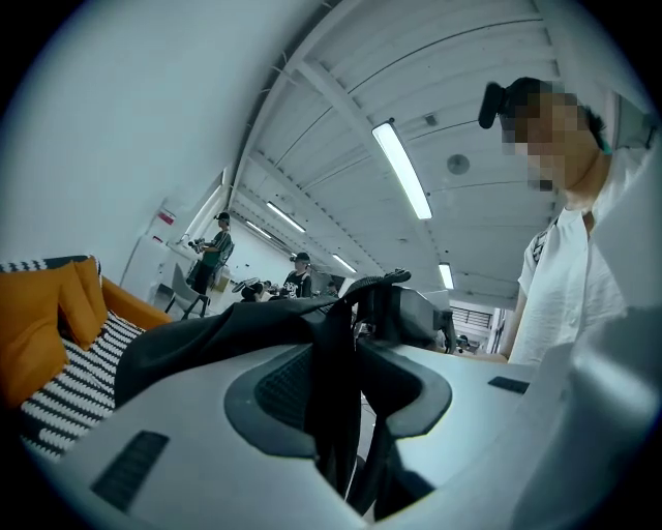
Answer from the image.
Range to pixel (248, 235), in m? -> 4.453 metres
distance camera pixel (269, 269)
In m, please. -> 4.801 metres
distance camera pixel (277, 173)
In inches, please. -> 99.4 inches
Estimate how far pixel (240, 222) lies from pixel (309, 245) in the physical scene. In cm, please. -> 231.8 centimetres
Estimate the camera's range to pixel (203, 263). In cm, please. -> 224.5 centimetres
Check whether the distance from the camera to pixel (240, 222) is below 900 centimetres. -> Yep
